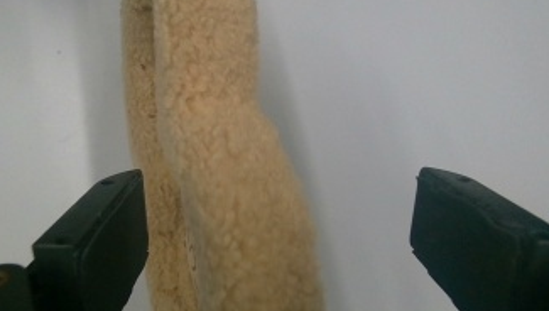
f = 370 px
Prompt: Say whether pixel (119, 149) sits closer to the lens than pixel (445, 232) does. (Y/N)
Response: N

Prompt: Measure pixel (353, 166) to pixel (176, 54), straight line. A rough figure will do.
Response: 15 centimeters

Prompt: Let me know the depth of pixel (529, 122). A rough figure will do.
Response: 28 centimeters

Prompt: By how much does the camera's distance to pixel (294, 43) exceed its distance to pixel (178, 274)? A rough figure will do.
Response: 8 centimeters

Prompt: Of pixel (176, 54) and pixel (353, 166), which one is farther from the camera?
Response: pixel (353, 166)

